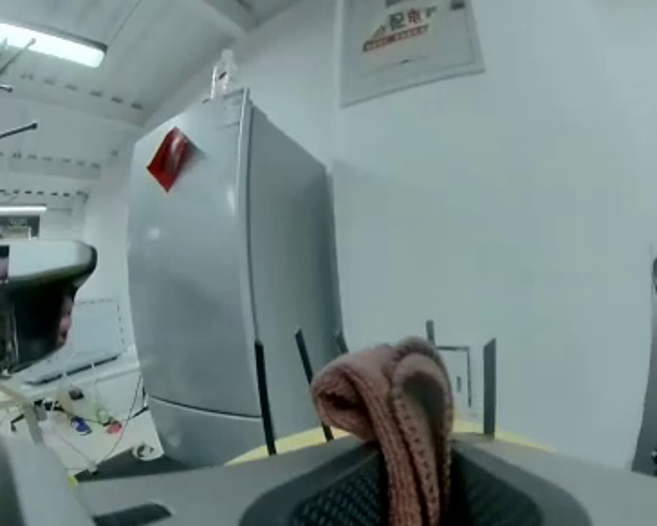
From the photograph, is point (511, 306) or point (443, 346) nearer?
point (511, 306)

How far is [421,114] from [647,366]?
956 millimetres

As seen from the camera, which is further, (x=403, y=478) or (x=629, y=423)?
(x=629, y=423)

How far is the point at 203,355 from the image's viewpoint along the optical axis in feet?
2.38

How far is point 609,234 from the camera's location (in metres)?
0.43

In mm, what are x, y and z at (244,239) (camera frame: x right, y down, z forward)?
(-207, -58, 698)

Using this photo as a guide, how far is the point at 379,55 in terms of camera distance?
818 millimetres

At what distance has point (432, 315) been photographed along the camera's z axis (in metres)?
0.70

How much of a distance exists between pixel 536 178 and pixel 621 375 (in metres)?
0.58

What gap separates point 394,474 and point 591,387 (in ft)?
2.50

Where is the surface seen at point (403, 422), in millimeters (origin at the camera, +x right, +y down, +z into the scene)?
(21, 51, 76)

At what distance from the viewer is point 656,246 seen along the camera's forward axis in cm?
34.9

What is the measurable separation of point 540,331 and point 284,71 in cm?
172.4

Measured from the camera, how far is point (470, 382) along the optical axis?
1.986 ft

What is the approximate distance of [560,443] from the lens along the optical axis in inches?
18.01

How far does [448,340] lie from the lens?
26.22 inches

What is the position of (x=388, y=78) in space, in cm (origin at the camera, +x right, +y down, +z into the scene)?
(15.7, -60.0, 79.6)

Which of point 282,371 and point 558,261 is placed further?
point 282,371

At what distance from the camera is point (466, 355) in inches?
24.43

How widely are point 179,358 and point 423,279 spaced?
73.5cm

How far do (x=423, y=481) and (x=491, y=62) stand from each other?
3.118ft
